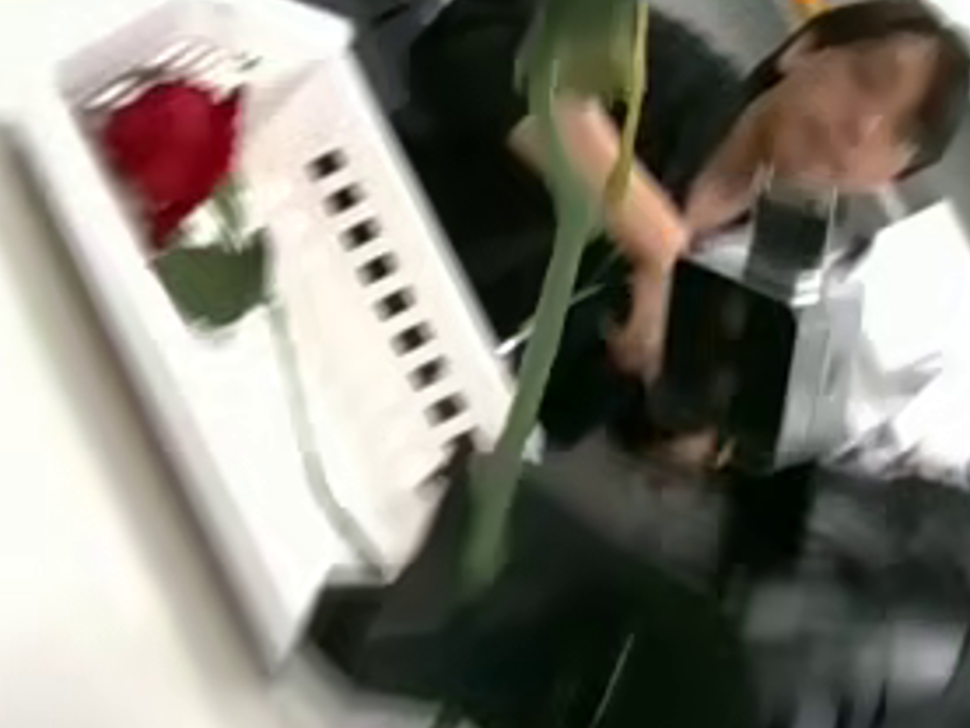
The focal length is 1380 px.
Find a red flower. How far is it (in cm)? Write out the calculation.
Position in the image: (166, 145)
Edges: (124, 184), (239, 118)
Apparent size = √((239 - 124)² + (184 - 118)²) = 133 px
True size ≈ 7.0 cm
Depth = focal length · true size / apparent size = 1380 · 7.0 / 133 = 72.6 cm
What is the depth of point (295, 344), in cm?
85.9
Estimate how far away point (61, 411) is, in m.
0.60
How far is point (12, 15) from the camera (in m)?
0.73
